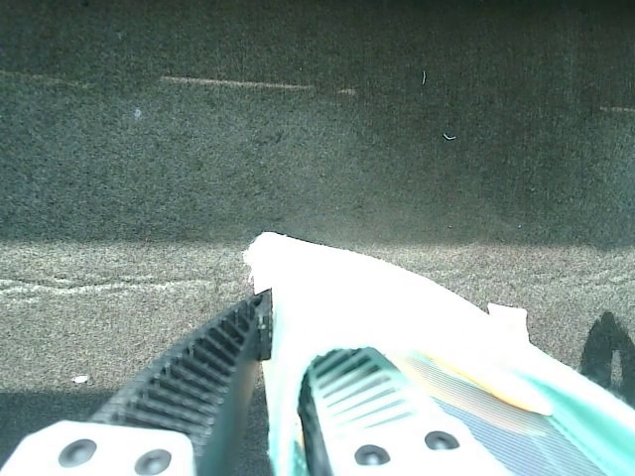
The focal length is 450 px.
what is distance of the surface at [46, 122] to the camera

The surface at [46, 122] sits about 21.1 cm away.

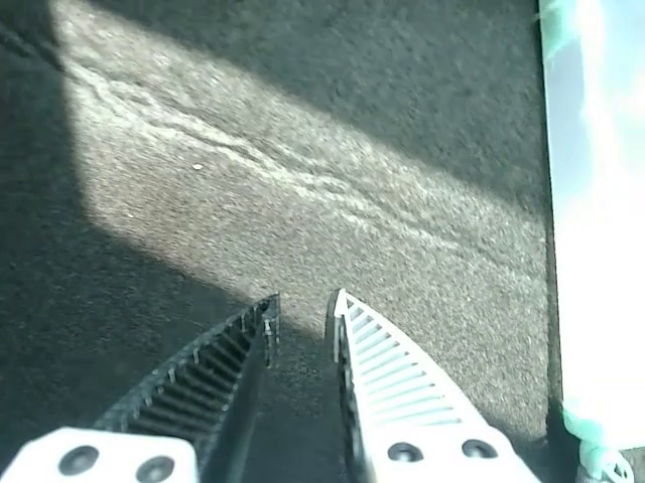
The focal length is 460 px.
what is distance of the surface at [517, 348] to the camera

The surface at [517, 348] sits about 19.0 cm away.

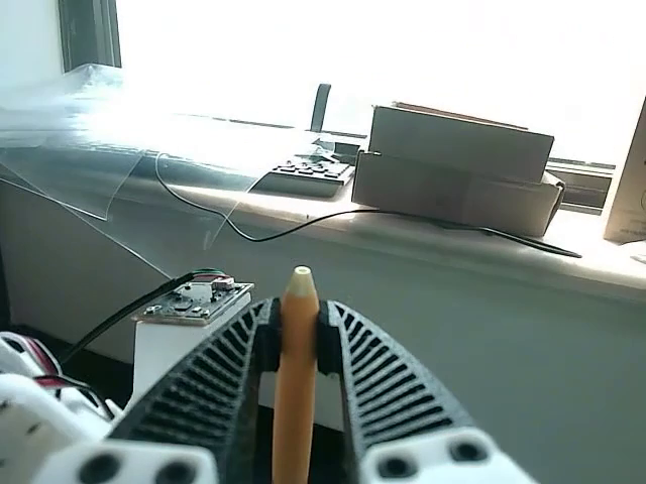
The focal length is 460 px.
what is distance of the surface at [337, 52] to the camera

The surface at [337, 52] sits about 65.6 cm away.

